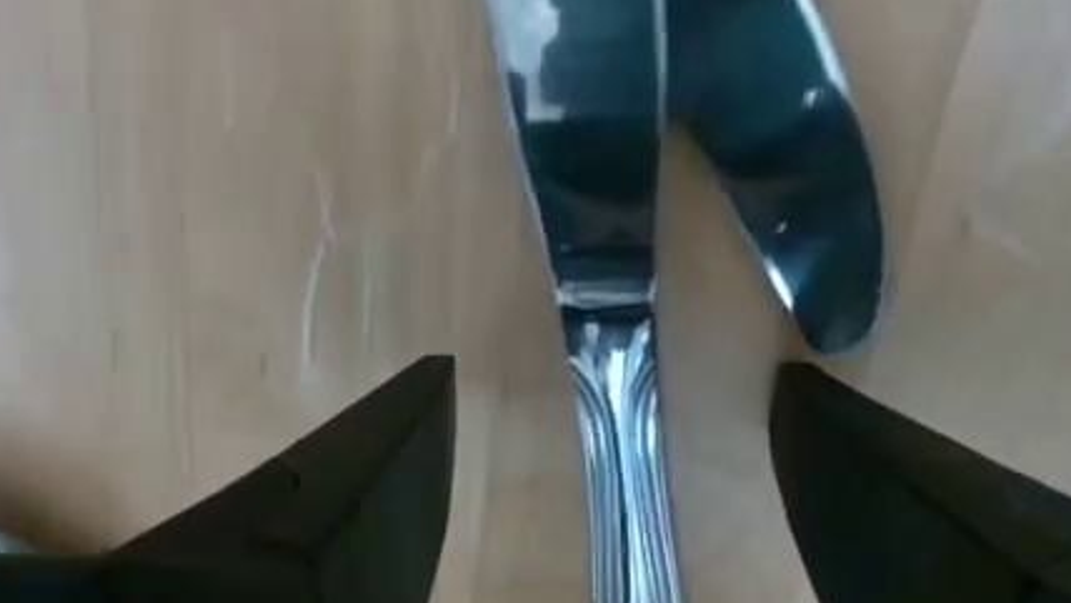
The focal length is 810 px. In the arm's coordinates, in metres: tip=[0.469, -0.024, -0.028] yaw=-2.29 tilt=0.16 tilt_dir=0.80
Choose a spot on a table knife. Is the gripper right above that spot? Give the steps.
Table knife: at (601, 268)
Spot straight below the gripper: (623, 386)
Gap right in the image ≈ -0.001 m
Gap up in the image ≈ 0.027 m
Image right, in the arm's axes = (cos(yaw), sin(yaw)) = (cos(-2.29), sin(-2.29)) = (-0.659, -0.752)
Image up, in the arm's axes = (-sin(yaw), cos(yaw)) = (0.752, -0.659)
Move = gap right × image right + gap up × image up = -0.001 × (-0.659, -0.752) + 0.027 × (0.752, -0.659) = (0.021, -0.017) m
Goal = tip + move = (0.469, -0.024) + (0.021, -0.017) = (0.490, -0.041) m
Length of the move = √(0.021² + (-0.017)²) = 0.027 m
Lined up (within 0.02 m)? 0.027 ≥ 0.02, so no
